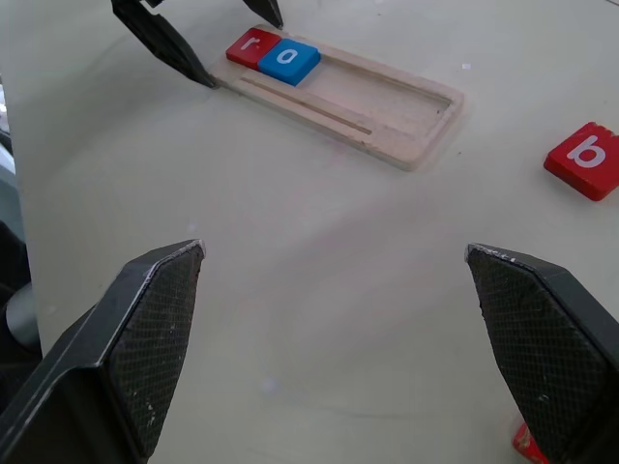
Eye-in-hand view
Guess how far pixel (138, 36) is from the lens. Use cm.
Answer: approximately 24.4 centimetres
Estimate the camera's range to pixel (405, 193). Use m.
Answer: approximately 0.188 metres
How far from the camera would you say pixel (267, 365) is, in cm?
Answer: approximately 16.6 centimetres
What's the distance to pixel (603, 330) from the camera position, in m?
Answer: approximately 0.060 metres
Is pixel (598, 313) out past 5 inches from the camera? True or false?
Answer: false
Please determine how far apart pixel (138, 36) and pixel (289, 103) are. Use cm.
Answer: approximately 10.8 centimetres
